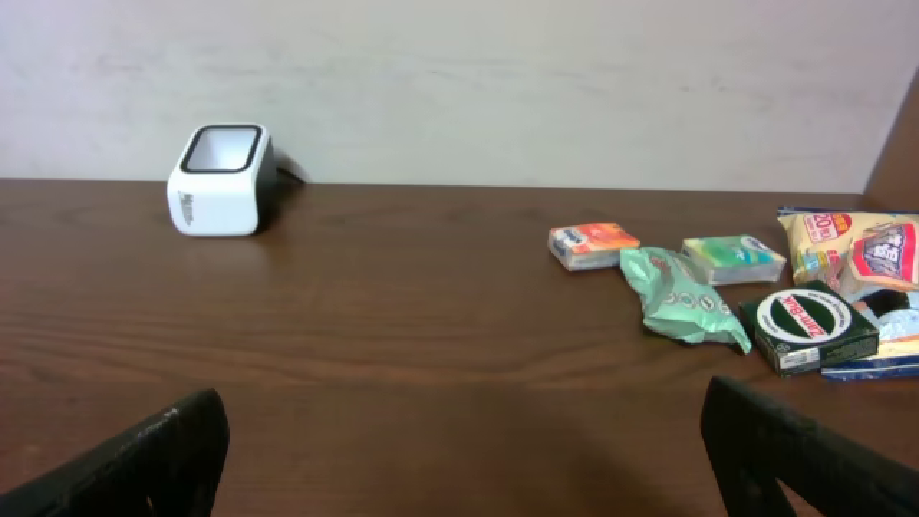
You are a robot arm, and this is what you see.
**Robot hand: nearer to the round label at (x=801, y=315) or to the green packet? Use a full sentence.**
Between the round label at (x=801, y=315) and the green packet, the closer to the fingers is the green packet.

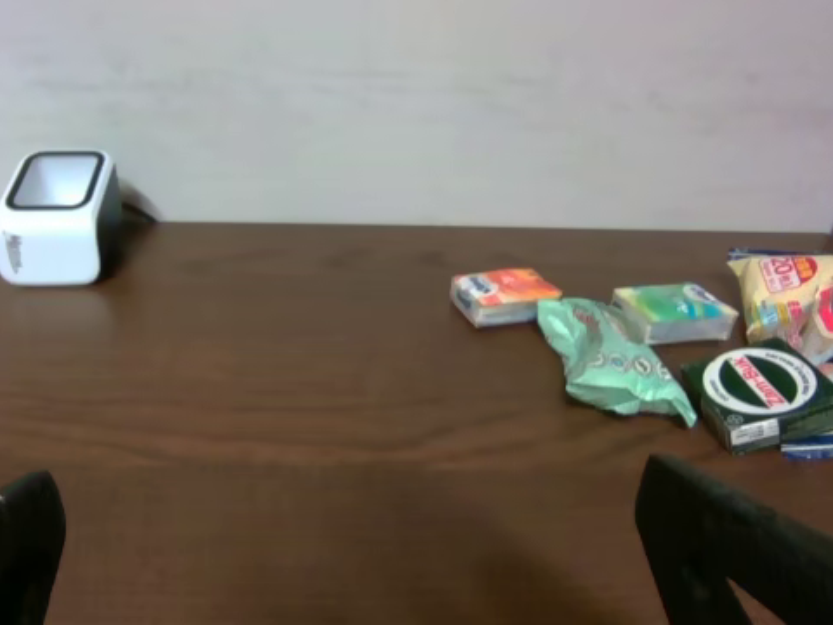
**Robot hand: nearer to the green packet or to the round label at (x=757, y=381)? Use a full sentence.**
Between the green packet and the round label at (x=757, y=381), the closer to the fingers is the green packet.

